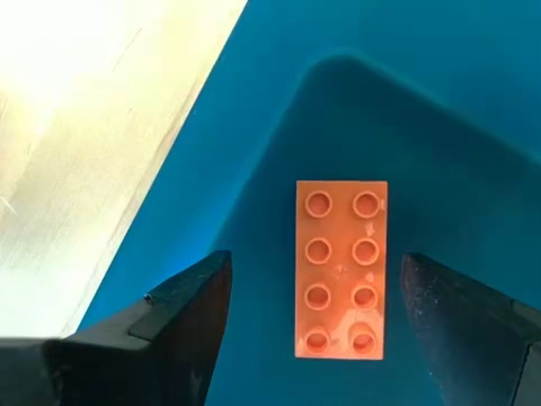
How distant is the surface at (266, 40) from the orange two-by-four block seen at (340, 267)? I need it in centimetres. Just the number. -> 9.2
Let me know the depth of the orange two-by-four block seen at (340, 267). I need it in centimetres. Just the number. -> 11.7
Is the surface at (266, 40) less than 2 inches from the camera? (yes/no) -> no
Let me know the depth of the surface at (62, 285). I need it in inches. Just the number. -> 6.4
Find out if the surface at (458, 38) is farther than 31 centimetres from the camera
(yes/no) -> no
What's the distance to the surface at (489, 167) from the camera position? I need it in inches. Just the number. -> 5.5
